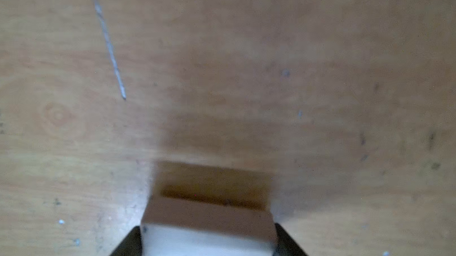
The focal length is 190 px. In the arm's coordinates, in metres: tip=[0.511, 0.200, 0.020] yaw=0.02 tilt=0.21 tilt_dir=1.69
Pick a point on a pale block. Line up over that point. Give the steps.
Pale block: at (206, 241)
Spot straight below the gripper: (202, 235)
Error right in the image ≈ 0.001 m
Error up in the image ≈ 0.009 m (measured parallel to the ground, though from here the point appears below the landing spot)
Image right, in the arm's axes = (cos(yaw), sin(yaw)) = (cos(0.02), sin(0.02)) = (1.000, 0.020)
Image up, in the arm's axes = (-sin(yaw), cos(yaw)) = (-0.020, 1.000)
Move = error right × image right + error up × image up = 0.001 × (1.000, 0.020) + 0.009 × (-0.020, 1.000) = (0.001, 0.009) m
New position = tip + move = (0.511, 0.200) + (0.001, 0.009) = (0.512, 0.209) m
Length of the move = √(0.001² + 0.009²) = 0.009 m
Lined up already (within 0.02 m)? 0.009 < 0.02, so yes
